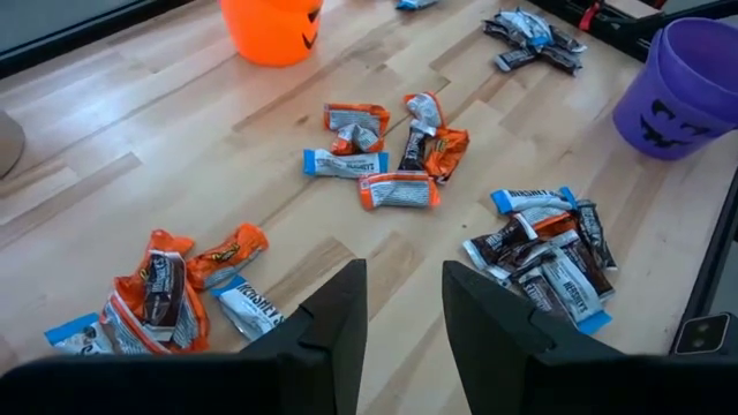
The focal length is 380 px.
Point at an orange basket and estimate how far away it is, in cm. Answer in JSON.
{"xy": [272, 24], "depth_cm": 42.4}
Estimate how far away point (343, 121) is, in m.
0.429
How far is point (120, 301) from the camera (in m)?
0.290
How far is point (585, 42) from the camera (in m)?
0.601
